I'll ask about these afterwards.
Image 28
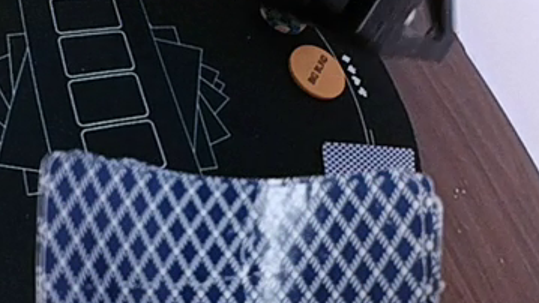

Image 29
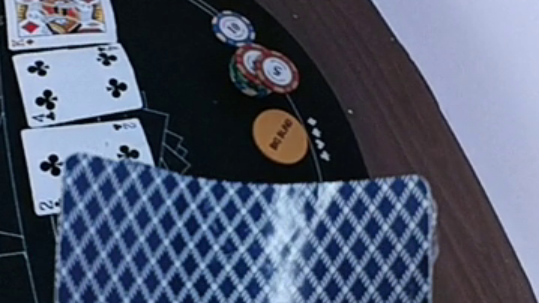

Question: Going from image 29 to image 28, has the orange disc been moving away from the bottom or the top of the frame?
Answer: The bottom.

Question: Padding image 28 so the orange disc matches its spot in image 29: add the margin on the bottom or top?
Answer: Top.

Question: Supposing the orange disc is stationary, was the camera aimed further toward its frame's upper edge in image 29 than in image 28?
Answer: Yes.

